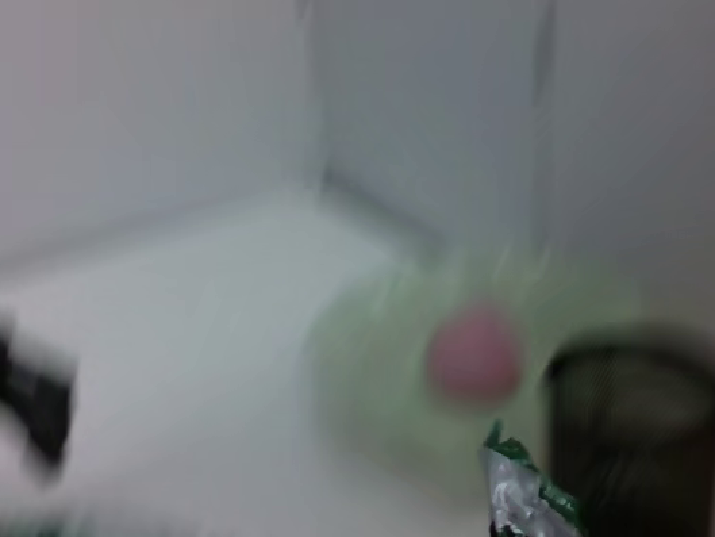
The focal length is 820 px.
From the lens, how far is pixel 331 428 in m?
0.547

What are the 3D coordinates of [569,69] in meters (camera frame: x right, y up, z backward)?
(0.143, 0.134, -0.551)

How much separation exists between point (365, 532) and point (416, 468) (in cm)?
5.9

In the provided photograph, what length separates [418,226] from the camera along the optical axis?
794 mm

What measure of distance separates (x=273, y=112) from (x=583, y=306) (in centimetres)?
47.9

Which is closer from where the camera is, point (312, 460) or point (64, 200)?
point (312, 460)

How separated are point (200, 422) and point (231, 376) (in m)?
0.056

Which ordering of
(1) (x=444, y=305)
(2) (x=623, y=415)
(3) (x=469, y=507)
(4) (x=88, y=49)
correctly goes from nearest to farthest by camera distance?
1. (2) (x=623, y=415)
2. (3) (x=469, y=507)
3. (1) (x=444, y=305)
4. (4) (x=88, y=49)

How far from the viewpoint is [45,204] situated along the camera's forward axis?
0.846m

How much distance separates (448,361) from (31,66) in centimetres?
51.9

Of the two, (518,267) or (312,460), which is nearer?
(312,460)

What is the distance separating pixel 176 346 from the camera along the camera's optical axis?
0.667 metres

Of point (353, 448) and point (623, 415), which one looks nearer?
point (623, 415)

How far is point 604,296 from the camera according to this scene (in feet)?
1.819

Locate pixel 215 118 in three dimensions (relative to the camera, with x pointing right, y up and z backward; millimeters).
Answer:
(-154, 164, -893)

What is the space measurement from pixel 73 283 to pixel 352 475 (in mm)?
419

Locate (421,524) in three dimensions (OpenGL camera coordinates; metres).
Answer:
(0.035, -0.142, -0.459)

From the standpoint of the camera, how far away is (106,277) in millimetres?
802

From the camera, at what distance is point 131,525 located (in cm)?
48.5

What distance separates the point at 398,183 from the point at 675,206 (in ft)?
1.128

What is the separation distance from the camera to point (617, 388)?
40.1cm

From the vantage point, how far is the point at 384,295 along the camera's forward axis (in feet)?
1.985

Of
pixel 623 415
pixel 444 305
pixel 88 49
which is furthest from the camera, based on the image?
pixel 88 49
